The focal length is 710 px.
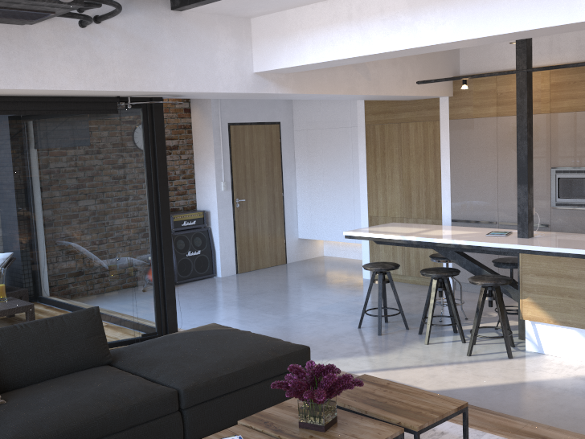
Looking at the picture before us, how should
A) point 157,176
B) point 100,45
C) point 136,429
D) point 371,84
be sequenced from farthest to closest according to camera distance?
1. point 371,84
2. point 157,176
3. point 100,45
4. point 136,429

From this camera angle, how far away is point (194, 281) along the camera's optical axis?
31.7 feet

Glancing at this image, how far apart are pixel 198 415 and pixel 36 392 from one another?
2.85 ft

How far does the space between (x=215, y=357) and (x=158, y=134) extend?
7.88ft

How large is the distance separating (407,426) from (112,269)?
3428 mm

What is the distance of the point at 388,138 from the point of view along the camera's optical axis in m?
8.84

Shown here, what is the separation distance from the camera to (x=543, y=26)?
420 centimetres

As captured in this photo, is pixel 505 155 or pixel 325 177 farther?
pixel 325 177

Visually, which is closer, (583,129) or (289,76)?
(289,76)

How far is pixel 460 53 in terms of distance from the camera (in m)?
8.18

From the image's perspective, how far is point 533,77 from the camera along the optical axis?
7435 mm

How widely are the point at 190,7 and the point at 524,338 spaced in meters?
3.96

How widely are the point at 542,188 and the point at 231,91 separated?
11.8 ft

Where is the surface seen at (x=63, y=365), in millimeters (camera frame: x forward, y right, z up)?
(4034, -1303, -831)

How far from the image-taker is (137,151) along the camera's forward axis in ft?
19.5

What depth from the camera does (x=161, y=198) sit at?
237 inches

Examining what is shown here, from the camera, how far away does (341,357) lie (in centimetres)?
603

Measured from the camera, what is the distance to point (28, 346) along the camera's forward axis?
3.93m

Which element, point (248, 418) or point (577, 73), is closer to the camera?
point (248, 418)

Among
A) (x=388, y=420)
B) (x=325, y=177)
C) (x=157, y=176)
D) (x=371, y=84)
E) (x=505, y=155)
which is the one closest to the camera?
(x=388, y=420)

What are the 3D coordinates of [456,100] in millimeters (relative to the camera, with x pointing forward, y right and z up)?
(8111, 1859, 1351)

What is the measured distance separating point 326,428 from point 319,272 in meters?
6.77

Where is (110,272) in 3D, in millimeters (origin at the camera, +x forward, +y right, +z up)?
(5901, -1515, -445)
